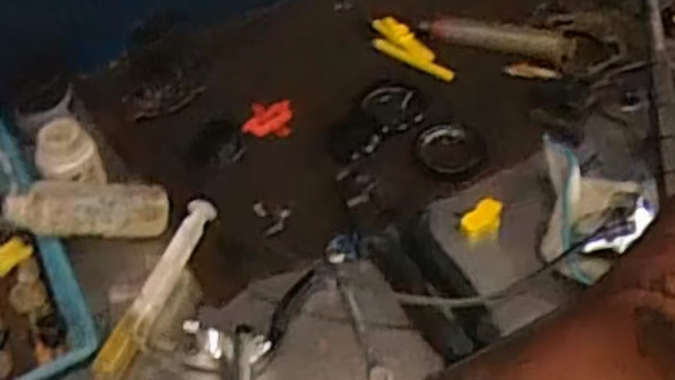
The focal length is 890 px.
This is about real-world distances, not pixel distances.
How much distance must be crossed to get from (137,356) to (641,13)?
0.54m

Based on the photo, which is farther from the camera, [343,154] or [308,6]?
[308,6]

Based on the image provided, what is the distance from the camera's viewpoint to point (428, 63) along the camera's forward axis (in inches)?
32.09

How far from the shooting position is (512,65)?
809 mm

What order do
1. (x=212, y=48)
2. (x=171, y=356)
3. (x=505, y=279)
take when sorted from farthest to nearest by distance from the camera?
(x=212, y=48) > (x=505, y=279) > (x=171, y=356)

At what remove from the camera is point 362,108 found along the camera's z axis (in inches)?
29.82

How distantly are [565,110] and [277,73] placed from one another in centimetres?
25.3

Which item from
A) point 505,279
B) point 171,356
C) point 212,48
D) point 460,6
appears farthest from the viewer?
point 460,6

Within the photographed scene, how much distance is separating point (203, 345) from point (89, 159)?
16.3 centimetres

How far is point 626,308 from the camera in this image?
30.7 centimetres

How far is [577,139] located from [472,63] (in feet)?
0.40

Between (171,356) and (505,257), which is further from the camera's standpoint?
(505,257)

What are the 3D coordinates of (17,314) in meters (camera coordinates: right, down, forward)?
(-0.229, 0.089, 0.629)

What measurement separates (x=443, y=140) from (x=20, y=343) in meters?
0.37

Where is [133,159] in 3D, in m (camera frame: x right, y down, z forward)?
(-0.166, -0.025, 0.717)

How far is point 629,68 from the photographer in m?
0.81

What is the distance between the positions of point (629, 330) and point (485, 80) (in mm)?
522

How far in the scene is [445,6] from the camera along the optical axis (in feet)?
2.87

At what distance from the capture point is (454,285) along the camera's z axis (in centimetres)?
62.3

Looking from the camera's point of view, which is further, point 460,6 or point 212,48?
point 460,6

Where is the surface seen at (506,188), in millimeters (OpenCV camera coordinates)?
(136, -1, 720)

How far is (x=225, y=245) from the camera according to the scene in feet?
2.23

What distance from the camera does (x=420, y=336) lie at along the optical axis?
0.62 metres
